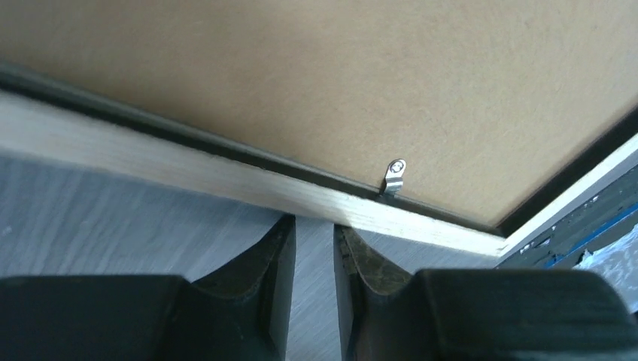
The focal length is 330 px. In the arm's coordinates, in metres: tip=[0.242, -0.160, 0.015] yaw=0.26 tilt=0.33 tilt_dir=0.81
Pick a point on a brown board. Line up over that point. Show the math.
Brown board: pixel (475, 88)
Spot straight below the gripper: (313, 221)
Gap right in the image ≈ 0.070 m
Gap up in the image ≈ 0.055 m
Image right, in the arm's axes = (cos(yaw), sin(yaw)) = (cos(0.26), sin(0.26)) = (0.966, 0.257)
Image up, in the arm's axes = (-sin(yaw), cos(yaw)) = (-0.257, 0.966)
Move = gap right × image right + gap up × image up = 0.070 × (0.966, 0.257) + 0.055 × (-0.257, 0.966) = (0.053, 0.071) m
New position = tip + move = (0.242, -0.160) + (0.053, 0.071) = (0.295, -0.089) m
Length of the move = √(0.053² + 0.071²) = 0.089 m
Lined up before moving (within 0.02 m)? 0.089 ≥ 0.02, so no
